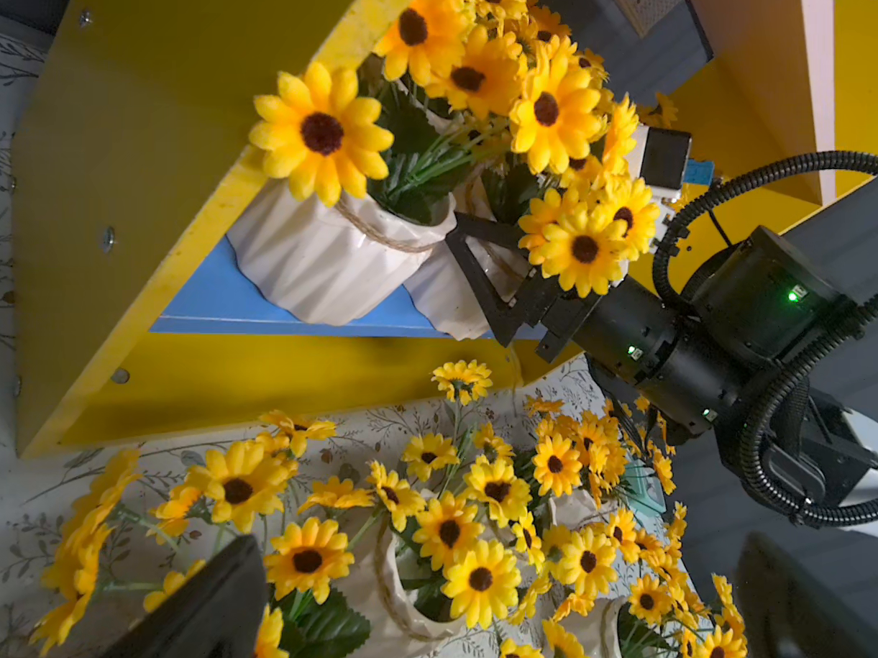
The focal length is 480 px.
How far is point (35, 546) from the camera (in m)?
0.24
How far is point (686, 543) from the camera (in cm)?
81.7
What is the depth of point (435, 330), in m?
0.34
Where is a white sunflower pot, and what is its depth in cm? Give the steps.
Position in the image: (323, 261)
Endpoints: (232, 245), (421, 264)
Size in pixels = sqrt((421 - 232)**2 + (264 - 245)**2) = 190 px
Actual size ~ 8.9 cm
Distance from the camera = focal length * actual size / size in pixels = 480 * 8.9 / 190 = 22.5 cm
